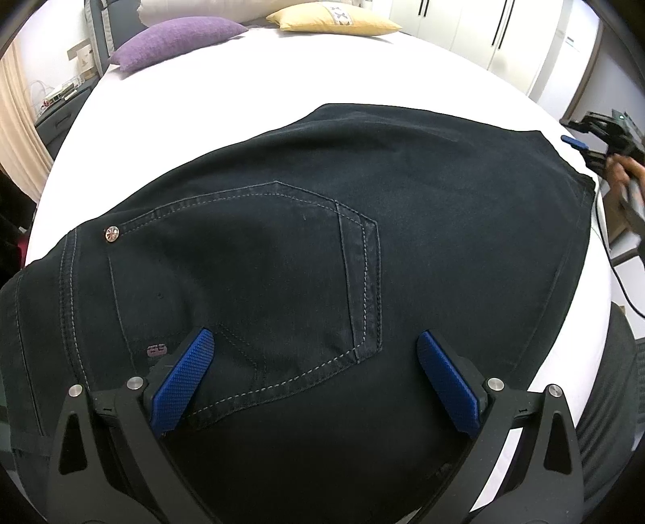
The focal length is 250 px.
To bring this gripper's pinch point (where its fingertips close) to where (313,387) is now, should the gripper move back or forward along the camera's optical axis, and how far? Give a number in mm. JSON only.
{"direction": "back", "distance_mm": 25}

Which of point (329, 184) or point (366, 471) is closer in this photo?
point (366, 471)

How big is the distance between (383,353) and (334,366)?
0.025m

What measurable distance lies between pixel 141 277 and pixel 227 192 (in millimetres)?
70

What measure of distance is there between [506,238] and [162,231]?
0.738 ft

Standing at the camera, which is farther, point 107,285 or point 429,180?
point 429,180

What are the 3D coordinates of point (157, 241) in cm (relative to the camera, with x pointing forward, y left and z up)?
(12.2, 9.1, 1.4)

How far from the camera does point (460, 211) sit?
0.467 ft

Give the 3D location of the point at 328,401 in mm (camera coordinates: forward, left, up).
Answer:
(103, -6, -63)

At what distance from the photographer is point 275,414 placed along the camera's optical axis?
0.099m

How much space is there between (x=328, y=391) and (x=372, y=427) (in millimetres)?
29

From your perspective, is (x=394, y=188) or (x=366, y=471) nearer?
(x=366, y=471)

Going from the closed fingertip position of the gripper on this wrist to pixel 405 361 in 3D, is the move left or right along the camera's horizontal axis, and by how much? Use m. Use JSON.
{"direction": "right", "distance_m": 0.045}

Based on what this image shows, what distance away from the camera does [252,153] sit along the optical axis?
143mm

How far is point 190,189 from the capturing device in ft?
0.442

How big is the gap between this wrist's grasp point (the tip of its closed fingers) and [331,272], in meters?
0.033

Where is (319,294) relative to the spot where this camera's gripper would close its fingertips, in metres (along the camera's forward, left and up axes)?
(-0.009, -0.002, 0.020)

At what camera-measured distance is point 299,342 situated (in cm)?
11.3

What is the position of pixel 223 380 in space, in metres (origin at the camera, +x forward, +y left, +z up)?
(0.103, 0.044, -0.055)

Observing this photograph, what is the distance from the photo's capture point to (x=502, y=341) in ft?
0.371

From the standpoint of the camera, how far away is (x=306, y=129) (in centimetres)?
14.6

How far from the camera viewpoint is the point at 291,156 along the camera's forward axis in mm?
147

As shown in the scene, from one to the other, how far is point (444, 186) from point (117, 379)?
0.776ft

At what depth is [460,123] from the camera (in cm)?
17.6

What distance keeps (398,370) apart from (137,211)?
0.573 ft
